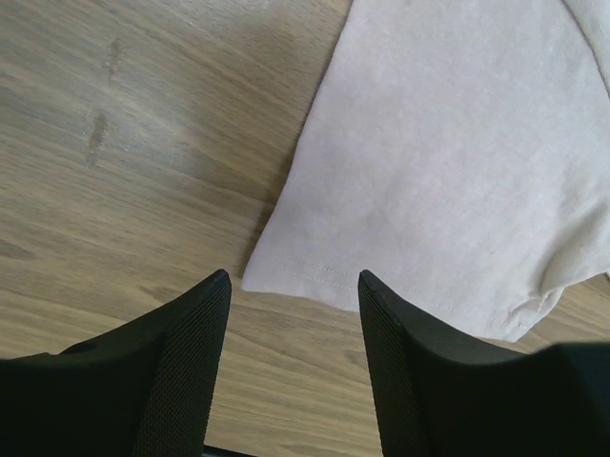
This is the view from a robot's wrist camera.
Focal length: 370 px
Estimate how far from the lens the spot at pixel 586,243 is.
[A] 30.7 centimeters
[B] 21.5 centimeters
[B]
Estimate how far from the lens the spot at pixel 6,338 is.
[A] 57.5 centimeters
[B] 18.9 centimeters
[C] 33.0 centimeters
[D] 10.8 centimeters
[B]
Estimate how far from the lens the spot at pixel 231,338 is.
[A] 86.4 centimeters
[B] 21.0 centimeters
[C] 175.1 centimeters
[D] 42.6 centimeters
[B]
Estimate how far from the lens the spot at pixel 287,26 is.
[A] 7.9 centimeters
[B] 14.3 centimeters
[B]
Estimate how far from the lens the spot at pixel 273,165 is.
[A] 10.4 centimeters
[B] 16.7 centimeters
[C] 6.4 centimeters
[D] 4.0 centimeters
[B]
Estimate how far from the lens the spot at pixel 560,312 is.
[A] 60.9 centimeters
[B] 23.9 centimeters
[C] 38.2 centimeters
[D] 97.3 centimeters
[B]
